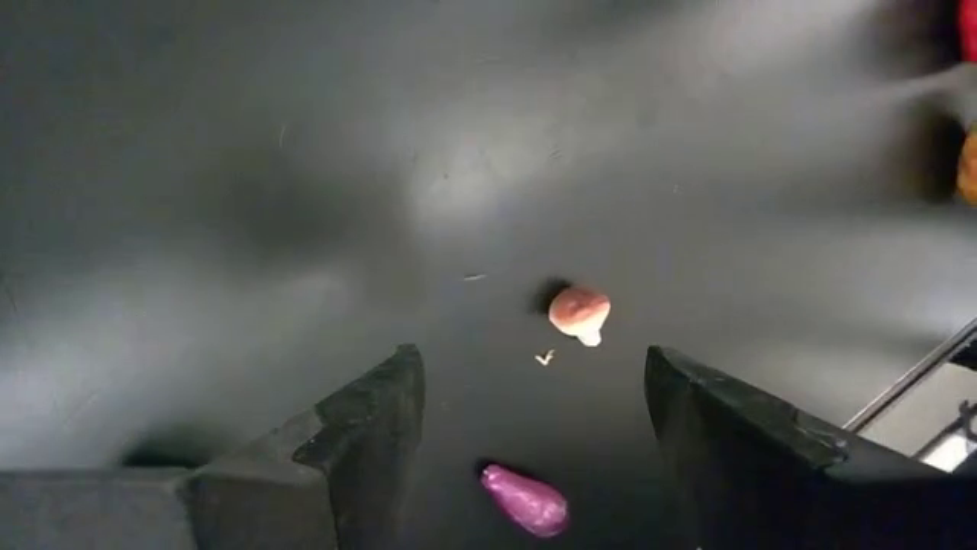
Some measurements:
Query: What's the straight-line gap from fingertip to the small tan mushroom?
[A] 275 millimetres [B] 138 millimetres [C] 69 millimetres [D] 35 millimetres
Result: B
